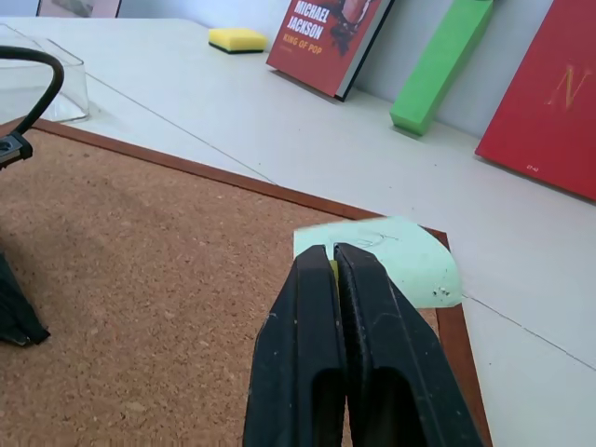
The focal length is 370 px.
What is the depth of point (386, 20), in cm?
59.2
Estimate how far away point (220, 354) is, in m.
0.181
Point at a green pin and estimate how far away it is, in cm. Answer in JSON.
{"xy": [460, 32], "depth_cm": 47.3}
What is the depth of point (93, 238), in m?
0.225
